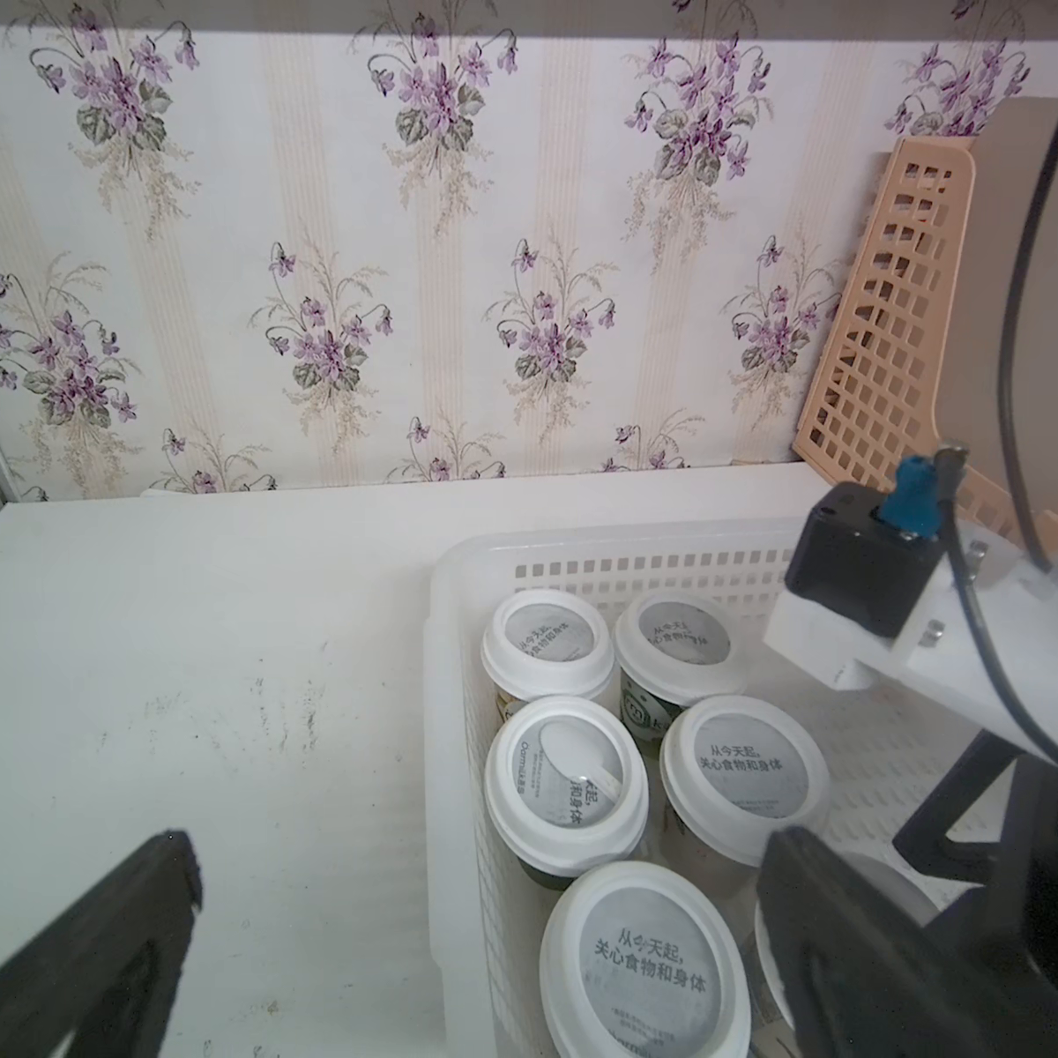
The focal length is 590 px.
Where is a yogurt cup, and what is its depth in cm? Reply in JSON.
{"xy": [643, 975], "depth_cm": 20.7}
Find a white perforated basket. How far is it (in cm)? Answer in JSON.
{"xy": [630, 560], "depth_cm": 35.7}
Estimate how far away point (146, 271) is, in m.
0.49
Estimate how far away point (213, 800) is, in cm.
33.4
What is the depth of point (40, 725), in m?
0.37
